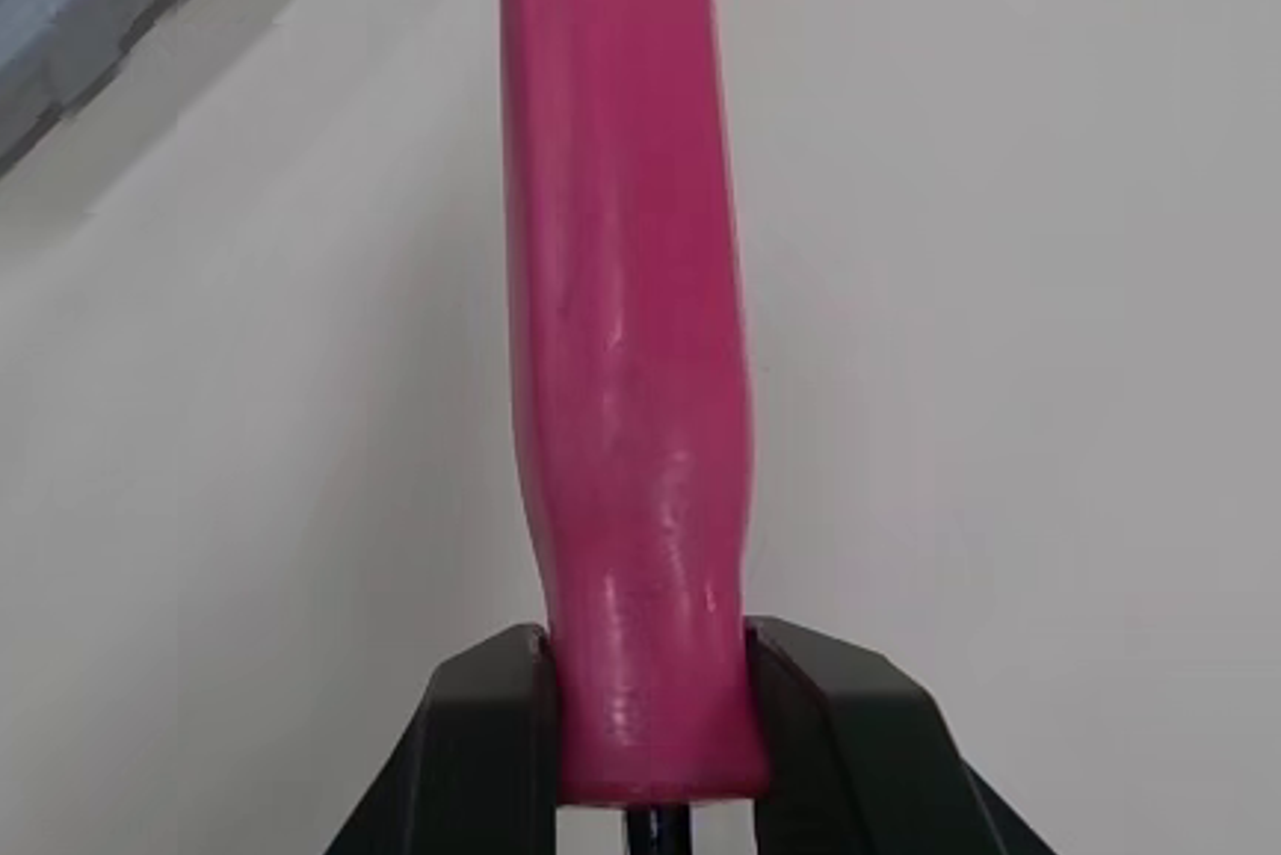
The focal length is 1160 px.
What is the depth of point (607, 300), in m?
0.096
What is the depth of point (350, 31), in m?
0.175
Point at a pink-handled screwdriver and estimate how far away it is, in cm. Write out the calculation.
Pixel: (628, 338)
Edge pixels: (541, 570), (739, 559)
Size in pixels = sqrt((739 - 541)**2 + (570 - 559)**2) = 198 px
Actual size ~ 1.6 cm
Depth = focal length * actual size / size in pixels = 1160 * 1.6 / 198 = 9.4 cm
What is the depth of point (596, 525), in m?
0.093
